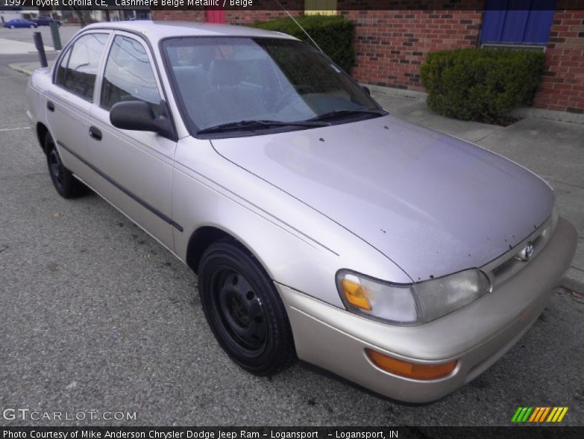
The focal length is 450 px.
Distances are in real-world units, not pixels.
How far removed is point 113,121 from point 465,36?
6.21 metres

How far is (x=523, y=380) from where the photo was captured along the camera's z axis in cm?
234

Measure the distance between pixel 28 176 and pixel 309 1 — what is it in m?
7.09

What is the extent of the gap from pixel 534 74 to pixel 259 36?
4.53 meters

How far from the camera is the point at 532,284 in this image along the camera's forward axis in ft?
6.59

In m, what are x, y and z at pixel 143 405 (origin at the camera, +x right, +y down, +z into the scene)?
(-0.70, 0.88, 2.13)

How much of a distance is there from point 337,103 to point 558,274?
67.2 inches

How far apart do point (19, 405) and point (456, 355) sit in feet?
6.46

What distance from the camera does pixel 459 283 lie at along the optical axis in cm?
177

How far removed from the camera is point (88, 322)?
2.68m

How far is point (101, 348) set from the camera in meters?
2.47

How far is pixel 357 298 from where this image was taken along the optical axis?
1715mm

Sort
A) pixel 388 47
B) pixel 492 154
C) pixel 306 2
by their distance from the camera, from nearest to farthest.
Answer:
pixel 492 154
pixel 388 47
pixel 306 2

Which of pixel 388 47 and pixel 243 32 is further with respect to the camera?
pixel 388 47

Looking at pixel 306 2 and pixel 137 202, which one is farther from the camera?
pixel 306 2

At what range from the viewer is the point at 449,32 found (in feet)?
23.3

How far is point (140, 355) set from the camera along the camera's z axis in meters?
2.43

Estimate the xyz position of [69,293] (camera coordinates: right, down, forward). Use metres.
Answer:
(-1.47, 0.49, 2.96)

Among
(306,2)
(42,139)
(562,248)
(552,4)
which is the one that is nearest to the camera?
(562,248)

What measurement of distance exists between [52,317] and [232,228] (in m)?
1.44

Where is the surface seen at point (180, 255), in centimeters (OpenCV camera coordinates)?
(-65, 21, 264)

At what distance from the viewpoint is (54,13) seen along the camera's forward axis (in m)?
48.2
